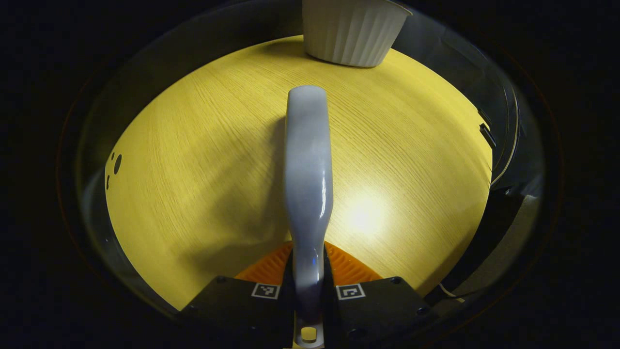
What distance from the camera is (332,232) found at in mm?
140

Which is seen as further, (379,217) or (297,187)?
(379,217)

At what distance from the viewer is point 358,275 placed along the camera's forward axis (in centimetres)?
7.3

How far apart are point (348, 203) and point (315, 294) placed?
101mm

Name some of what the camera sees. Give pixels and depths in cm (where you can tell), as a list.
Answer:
- white ribbed garbage bin [351,29]
- yellow desktop [193,160]: 14.2 cm
- small grey broom [308,164]: 8.6 cm

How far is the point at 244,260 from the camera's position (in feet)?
0.412

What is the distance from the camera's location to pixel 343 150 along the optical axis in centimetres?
16.0

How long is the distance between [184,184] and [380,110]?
10.69 inches

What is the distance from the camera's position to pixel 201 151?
145 mm

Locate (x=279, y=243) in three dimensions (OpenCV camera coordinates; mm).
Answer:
(-29, 71, 133)

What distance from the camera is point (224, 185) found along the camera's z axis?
0.140 meters

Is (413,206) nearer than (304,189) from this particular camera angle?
No

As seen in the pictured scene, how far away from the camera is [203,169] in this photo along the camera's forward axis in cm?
14.1

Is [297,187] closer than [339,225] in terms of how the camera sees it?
Yes

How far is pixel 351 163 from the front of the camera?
15.8 centimetres

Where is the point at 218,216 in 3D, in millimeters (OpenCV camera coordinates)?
(-93, 45, 133)

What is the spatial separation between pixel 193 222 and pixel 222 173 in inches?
2.85

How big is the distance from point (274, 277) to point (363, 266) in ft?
0.189
